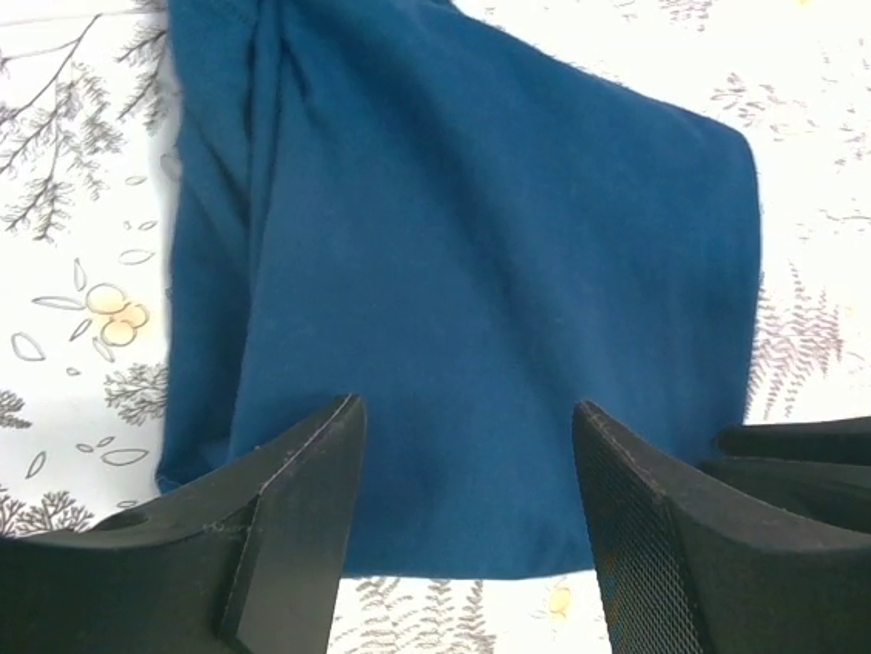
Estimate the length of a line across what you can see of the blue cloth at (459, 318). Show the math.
Real size ≈ 18.0 cm
Edge pixels: (456, 575), (463, 14)
Size in pixels = √((463 - 456)² + (575 - 14)²) = 561 px
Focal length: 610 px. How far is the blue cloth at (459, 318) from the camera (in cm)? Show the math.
Depth = focal length × real size / size in pixels = 610 × 18.0 / 561 = 19.6 cm
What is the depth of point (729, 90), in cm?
30.3
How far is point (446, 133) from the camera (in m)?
0.183
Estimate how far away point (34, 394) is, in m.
0.160
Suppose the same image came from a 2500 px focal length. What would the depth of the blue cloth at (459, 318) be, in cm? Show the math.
Depth = focal length × real size / size in pixels = 2500 × 18.0 / 561 = 80.2 cm
